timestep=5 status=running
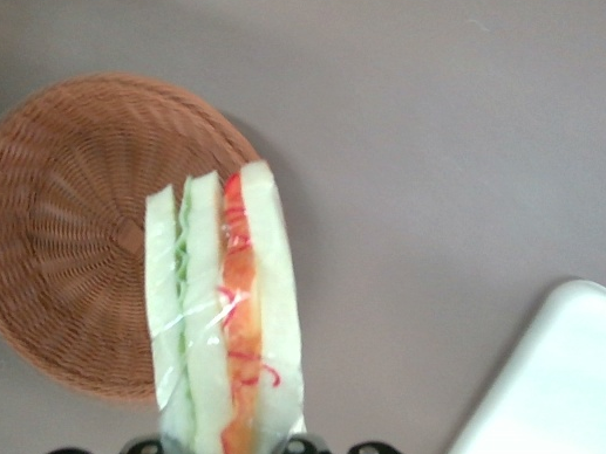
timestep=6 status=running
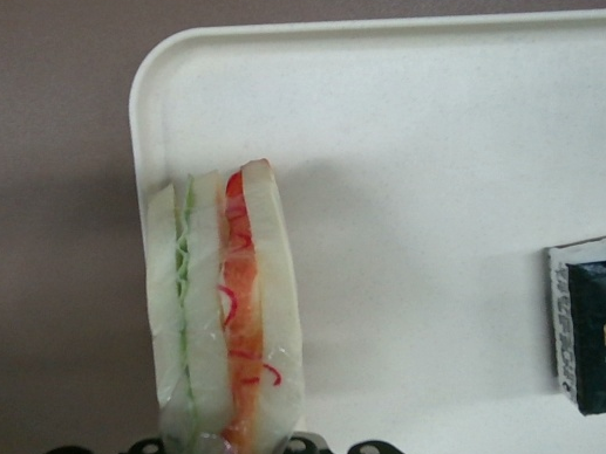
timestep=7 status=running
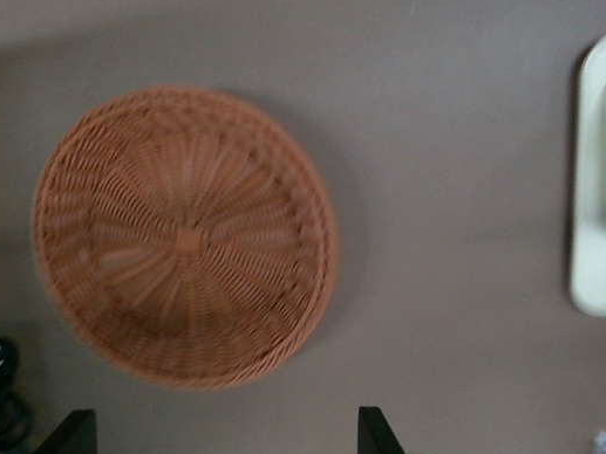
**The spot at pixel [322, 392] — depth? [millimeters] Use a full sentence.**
From the look of it, the spot at pixel [322, 392] is 489 millimeters from the camera.

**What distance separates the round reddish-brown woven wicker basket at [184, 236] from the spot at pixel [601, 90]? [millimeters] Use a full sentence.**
The round reddish-brown woven wicker basket at [184, 236] and the spot at pixel [601, 90] are 413 millimeters apart.

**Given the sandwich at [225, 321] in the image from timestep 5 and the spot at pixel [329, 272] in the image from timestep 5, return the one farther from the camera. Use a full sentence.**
Seen from the camera, of the sandwich at [225, 321] in the image from timestep 5 and the spot at pixel [329, 272] in the image from timestep 5 the further one is the spot at pixel [329, 272] in the image from timestep 5.

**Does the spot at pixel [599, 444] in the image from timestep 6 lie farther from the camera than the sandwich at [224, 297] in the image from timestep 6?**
yes

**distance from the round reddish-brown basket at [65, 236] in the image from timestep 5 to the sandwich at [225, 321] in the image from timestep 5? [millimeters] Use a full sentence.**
The round reddish-brown basket at [65, 236] in the image from timestep 5 and the sandwich at [225, 321] in the image from timestep 5 are 352 millimeters apart.

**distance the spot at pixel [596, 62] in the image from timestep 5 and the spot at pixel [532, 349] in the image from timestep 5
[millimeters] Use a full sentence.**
A string stretched from the spot at pixel [596, 62] in the image from timestep 5 to the spot at pixel [532, 349] in the image from timestep 5 would measure 267 millimeters.

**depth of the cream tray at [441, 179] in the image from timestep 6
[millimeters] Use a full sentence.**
From the look of it, the cream tray at [441, 179] in the image from timestep 6 is 208 millimeters from the camera.

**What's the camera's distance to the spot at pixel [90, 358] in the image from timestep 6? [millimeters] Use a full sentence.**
The estimated depth of the spot at pixel [90, 358] in the image from timestep 6 from the camera is 222 millimeters.

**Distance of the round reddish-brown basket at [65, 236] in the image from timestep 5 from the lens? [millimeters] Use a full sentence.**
Seen from the camera, the round reddish-brown basket at [65, 236] in the image from timestep 5 lies at a depth of 411 millimeters.

